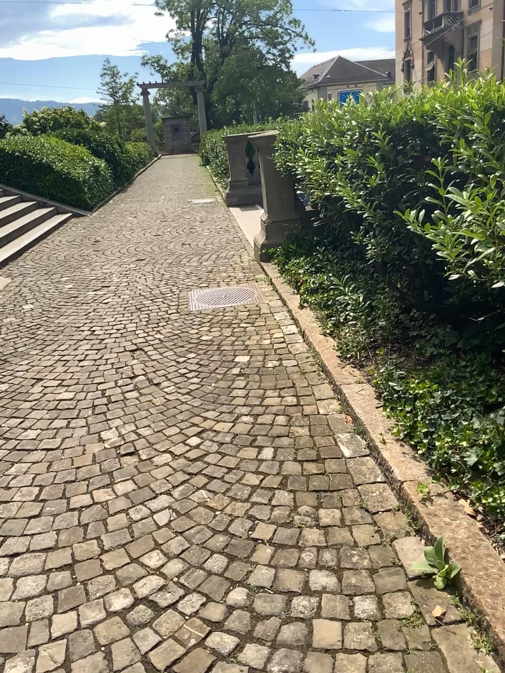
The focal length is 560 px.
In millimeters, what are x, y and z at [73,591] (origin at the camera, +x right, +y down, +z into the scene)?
(-598, 883, 1884)

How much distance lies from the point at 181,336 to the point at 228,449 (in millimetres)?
1744

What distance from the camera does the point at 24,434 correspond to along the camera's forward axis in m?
3.01

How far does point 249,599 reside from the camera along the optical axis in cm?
180

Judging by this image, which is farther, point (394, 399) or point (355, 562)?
point (394, 399)

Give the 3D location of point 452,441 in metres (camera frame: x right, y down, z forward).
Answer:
(0.82, 0.46, 2.28)

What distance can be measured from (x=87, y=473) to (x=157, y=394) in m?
0.83

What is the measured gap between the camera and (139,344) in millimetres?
4191

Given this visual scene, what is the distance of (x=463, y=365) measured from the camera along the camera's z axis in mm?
2824

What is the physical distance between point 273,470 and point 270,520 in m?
0.34

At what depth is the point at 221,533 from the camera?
2117 mm

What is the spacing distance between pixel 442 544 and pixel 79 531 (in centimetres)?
134

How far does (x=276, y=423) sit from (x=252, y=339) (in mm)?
1288

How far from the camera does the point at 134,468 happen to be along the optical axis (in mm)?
2580

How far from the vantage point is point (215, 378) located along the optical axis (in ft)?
11.4

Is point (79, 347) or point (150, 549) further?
point (79, 347)

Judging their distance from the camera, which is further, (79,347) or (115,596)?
(79,347)

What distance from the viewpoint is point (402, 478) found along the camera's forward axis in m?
2.24

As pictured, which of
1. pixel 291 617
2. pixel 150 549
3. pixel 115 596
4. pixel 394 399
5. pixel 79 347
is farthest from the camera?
pixel 79 347

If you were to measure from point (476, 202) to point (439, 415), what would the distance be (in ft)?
3.39

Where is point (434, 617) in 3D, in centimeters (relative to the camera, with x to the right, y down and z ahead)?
(54, 85, 165)

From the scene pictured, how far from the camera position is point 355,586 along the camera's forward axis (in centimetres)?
181

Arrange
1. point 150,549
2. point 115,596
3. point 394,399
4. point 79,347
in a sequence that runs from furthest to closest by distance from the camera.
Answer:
point 79,347, point 394,399, point 150,549, point 115,596
